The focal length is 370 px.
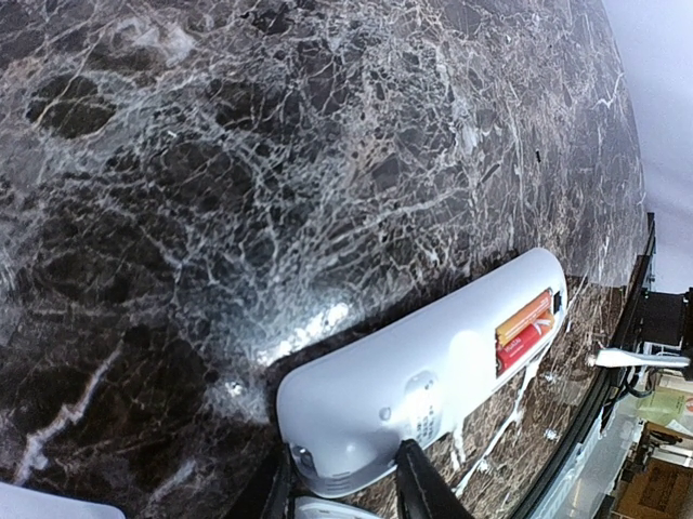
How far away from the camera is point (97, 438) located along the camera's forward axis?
68 mm

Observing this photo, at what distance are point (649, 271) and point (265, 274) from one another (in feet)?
1.75

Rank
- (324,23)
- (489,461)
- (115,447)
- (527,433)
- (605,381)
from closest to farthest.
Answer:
(115,447), (324,23), (489,461), (527,433), (605,381)

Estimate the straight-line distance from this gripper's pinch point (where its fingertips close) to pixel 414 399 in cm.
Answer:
2.5

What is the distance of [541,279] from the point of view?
0.14 m

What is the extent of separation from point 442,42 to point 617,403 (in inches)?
18.57

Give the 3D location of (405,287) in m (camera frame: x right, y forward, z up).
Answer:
(0.022, 0.119, -0.008)

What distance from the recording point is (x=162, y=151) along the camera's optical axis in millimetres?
74

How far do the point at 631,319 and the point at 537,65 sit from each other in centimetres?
31.7

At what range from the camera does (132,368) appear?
0.241ft

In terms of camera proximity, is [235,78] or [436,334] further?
[436,334]

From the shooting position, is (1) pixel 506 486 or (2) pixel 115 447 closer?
(2) pixel 115 447

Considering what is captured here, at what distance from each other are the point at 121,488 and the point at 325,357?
66mm

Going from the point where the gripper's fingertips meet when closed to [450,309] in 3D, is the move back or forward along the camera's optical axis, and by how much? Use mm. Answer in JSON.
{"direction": "forward", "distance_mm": 20}

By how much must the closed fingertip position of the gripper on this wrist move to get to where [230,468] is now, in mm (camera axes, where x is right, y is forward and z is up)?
(-32, -5, -3)

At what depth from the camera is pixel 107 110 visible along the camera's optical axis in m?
0.07

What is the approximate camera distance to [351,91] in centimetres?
10.2

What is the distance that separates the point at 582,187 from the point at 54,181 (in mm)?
275

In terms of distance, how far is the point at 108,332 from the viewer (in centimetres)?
7.0

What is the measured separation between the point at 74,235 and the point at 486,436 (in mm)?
187

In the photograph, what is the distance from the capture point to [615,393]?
34.4 centimetres

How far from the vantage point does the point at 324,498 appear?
9.9 centimetres

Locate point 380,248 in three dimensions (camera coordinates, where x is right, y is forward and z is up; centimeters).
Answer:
(1.3, 11.2, 0.4)

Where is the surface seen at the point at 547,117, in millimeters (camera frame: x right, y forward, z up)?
(120, 178, 82)

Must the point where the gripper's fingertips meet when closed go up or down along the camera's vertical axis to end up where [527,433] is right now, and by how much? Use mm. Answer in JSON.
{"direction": "down", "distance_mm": 53}

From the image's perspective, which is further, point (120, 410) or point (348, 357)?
point (348, 357)

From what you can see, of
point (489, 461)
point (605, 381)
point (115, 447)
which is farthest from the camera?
point (605, 381)
